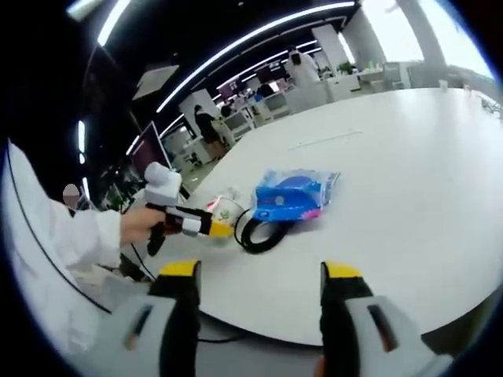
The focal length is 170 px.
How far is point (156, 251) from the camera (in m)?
0.474
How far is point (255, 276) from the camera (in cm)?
25.7
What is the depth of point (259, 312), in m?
0.197
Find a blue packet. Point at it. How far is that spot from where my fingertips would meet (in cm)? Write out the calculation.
Where the fingertips would meet: at (272, 257), depth ≈ 12.8 cm
Blue packet: at (287, 195), depth ≈ 32.3 cm
Forward = object depth - fingertip depth = 32.3 - 12.8 = 19.5 cm
Right of the fingertips ≈ 4.5 cm
Down from the fingertips ≈ -4.5 cm
Total distance = sqrt(forward^2 + right^2 + down^2) = sqrt(19.5^2 + 4.5^2 + (-4.5)^2) = 20.5 cm
